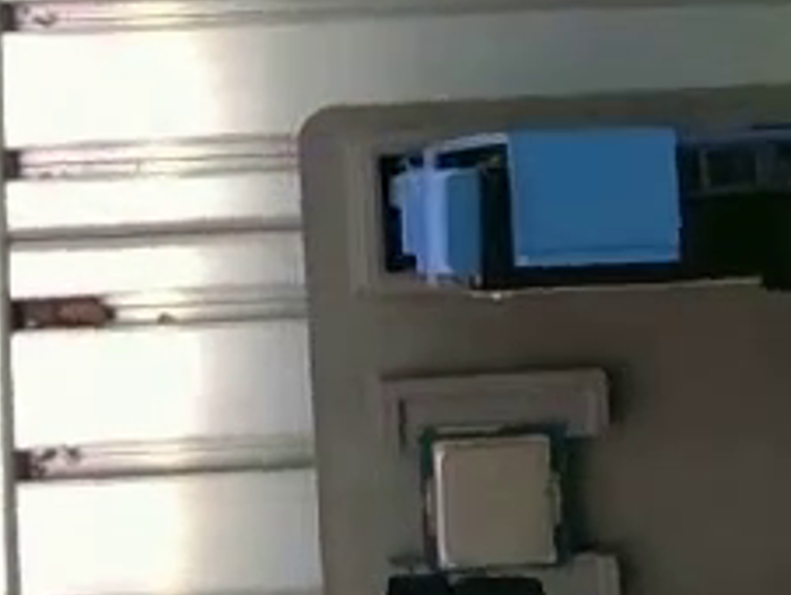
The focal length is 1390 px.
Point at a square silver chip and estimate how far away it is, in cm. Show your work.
Position in the image: (495, 488)
Endpoints: (428, 504), (557, 498)
Size in the image = √((557 − 428)² + (504 − 498)²) = 129 px
Real size ≈ 3.3 cm
Distance from the camera = focal length × real size ÷ size in the image = 1390 × 3.3 ÷ 129 = 35.6 cm
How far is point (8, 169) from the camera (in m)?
0.375
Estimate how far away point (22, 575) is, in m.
0.366
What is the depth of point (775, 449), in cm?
36.6
